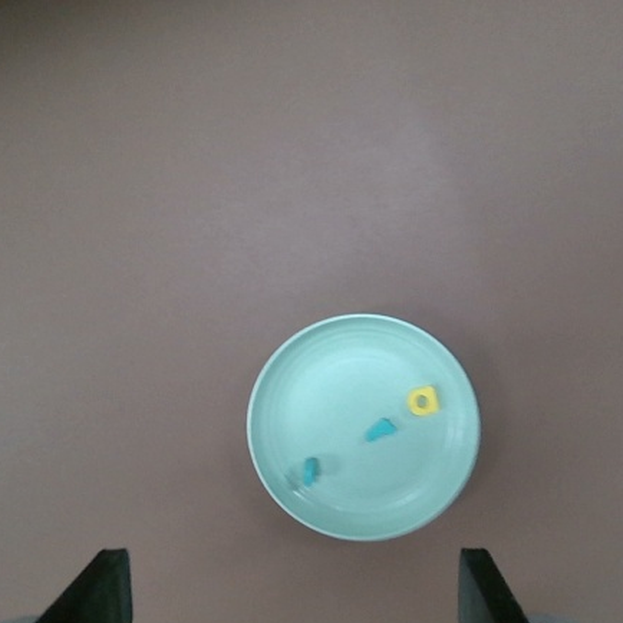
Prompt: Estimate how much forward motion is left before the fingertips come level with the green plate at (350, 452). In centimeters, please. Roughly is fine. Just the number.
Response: 33

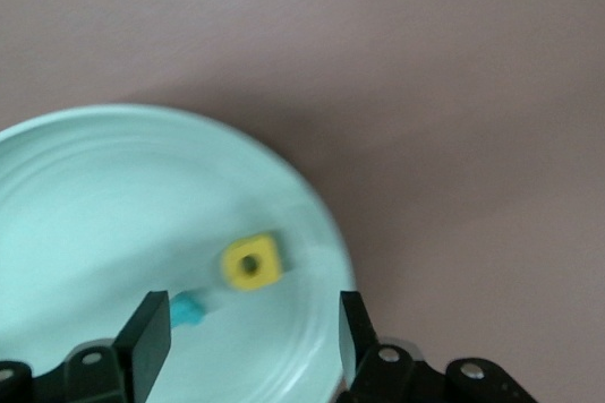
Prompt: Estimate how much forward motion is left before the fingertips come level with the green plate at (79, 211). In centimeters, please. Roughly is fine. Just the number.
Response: 4

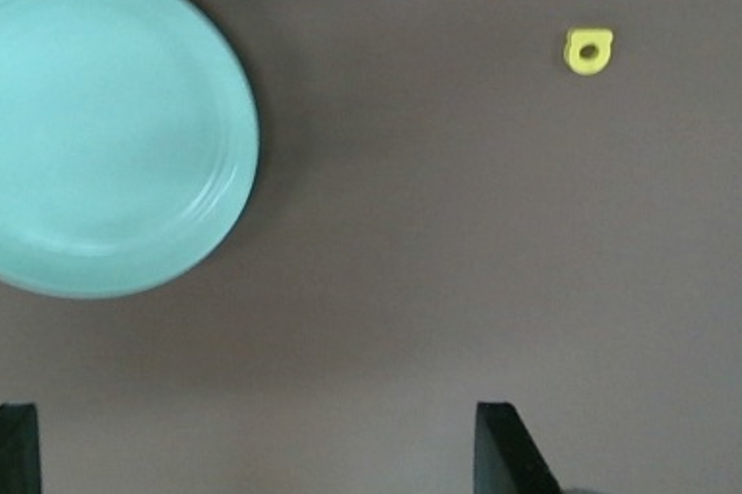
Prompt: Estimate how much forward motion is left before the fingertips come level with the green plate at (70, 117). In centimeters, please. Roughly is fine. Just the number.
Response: 26

